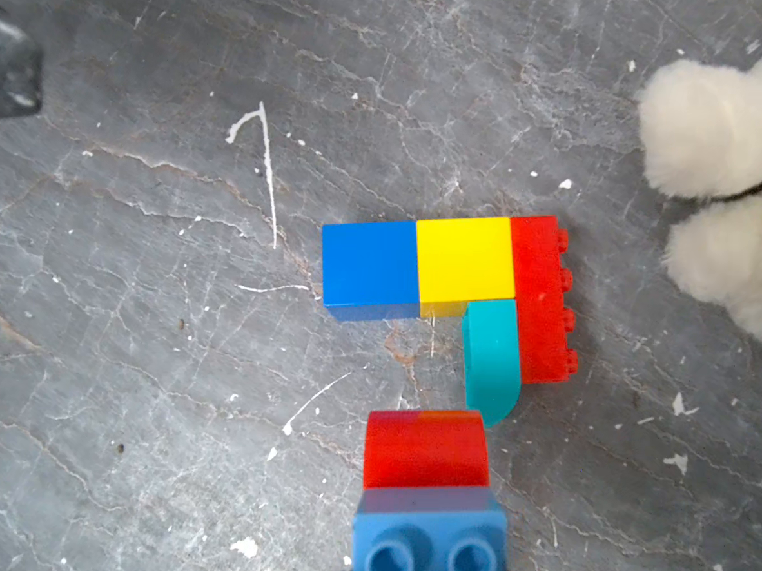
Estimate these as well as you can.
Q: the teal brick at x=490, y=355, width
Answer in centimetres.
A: around 2.2 cm
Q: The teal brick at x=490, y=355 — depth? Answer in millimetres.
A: around 168 mm
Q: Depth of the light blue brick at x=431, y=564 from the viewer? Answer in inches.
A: around 3.2 in
